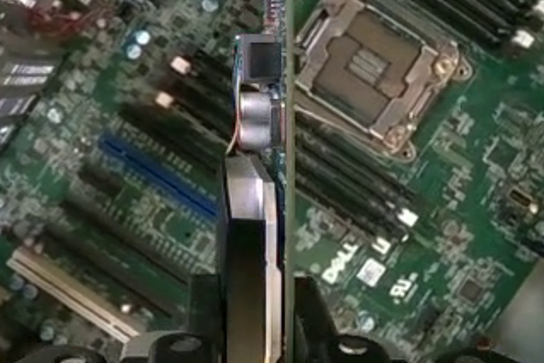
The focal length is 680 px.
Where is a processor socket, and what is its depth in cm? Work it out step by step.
Pixel: (377, 70)
Endpoints: (305, 27), (434, 103)
Span in the image = sqrt((434 - 305)**2 + (103 - 27)**2) = 150 px
True span ~ 8.3 cm
Depth = focal length * true span / span in the image = 680 * 8.3 / 150 = 37.6 cm
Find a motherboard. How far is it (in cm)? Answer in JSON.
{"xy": [461, 104], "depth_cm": 37.4}
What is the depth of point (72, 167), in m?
0.38
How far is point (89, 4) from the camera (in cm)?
37.2
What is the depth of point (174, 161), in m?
0.38
